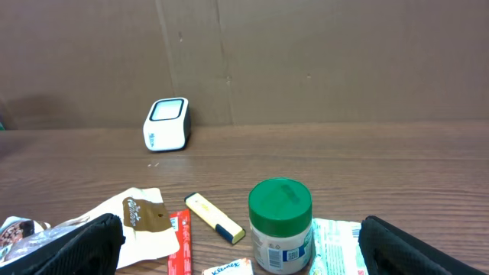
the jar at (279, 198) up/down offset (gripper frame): 0.091 m down
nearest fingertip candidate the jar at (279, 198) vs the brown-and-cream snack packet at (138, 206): The jar
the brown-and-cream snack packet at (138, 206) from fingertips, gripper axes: 0.149 m to the left, 0.165 m down, 0.205 m forward
